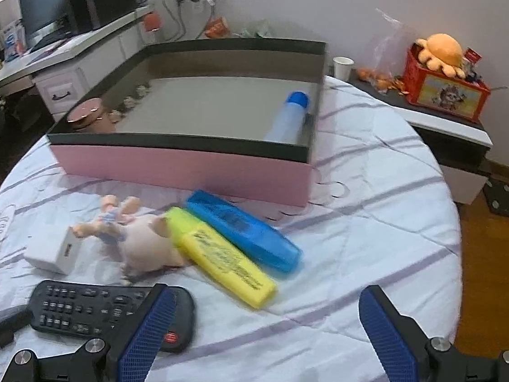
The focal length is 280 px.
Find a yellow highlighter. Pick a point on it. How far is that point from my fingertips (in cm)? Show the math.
Where the fingertips would meet: pixel (268, 292), depth ≈ 12.9 cm
Yellow highlighter: pixel (223, 262), depth ≈ 18.1 cm
Forward = object depth − fingertip depth = 18.1 − 12.9 = 5.2 cm
Right of the fingertips ≈ -2.9 cm
Down from the fingertips ≈ -0.6 cm
Total distance = √(forward² + right² + down²) = √(5.2² + (-2.9)² + (-0.6)²) = 6.0 cm
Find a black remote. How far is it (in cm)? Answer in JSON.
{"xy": [83, 311], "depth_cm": 15.9}
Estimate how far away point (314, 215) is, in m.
0.216
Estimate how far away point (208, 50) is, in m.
0.347
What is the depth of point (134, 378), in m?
0.070
